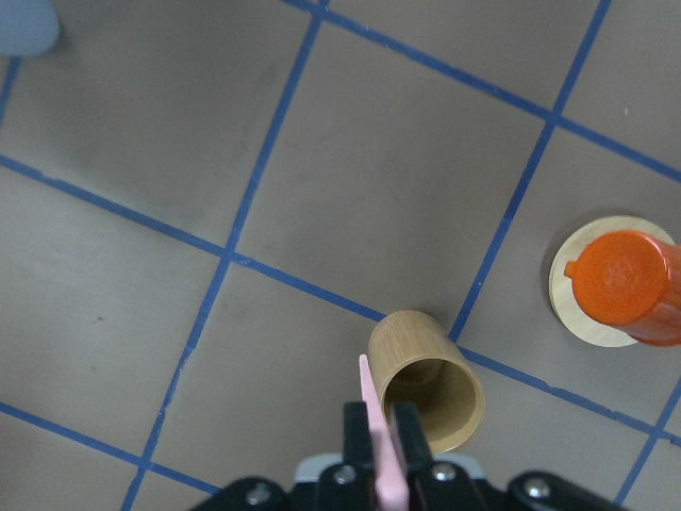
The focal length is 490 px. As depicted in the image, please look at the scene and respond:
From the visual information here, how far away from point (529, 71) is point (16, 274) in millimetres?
530

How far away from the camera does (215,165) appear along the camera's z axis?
18.51 inches

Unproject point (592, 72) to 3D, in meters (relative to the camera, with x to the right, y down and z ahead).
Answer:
(0.231, -0.170, 0.458)

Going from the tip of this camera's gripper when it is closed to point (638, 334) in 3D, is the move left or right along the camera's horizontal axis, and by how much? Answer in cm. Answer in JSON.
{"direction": "right", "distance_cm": 19.8}

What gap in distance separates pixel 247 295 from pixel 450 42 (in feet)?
1.00

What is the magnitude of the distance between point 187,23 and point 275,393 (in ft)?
1.19

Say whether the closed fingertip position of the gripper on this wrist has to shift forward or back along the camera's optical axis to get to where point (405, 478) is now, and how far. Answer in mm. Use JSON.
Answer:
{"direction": "back", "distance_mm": 35}

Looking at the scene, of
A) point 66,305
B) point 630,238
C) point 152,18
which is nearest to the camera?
point 630,238

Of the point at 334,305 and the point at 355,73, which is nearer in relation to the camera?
the point at 355,73

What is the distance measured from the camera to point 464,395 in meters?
0.40

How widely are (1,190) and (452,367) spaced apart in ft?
1.51

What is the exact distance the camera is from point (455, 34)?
453 mm

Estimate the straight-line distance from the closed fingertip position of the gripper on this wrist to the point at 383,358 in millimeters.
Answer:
249

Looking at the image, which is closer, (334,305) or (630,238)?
(630,238)

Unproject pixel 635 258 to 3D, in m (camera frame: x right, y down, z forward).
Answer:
(0.194, 0.002, 0.327)

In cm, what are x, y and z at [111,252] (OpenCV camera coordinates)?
(-22.6, -0.3, 48.3)

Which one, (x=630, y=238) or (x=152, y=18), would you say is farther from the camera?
(x=152, y=18)

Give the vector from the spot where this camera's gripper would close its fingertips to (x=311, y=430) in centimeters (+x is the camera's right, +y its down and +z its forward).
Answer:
(-4.4, 12.3, 35.0)

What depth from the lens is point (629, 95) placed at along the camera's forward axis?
461mm

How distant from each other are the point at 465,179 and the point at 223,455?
0.37 m

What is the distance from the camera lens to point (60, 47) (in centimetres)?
45.3

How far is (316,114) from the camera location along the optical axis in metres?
0.46

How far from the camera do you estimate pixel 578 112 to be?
46.3 centimetres

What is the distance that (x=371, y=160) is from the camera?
0.47 m

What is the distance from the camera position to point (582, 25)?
0.45 metres

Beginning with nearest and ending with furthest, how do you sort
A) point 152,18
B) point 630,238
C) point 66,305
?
point 630,238, point 152,18, point 66,305

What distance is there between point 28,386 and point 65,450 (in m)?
0.08
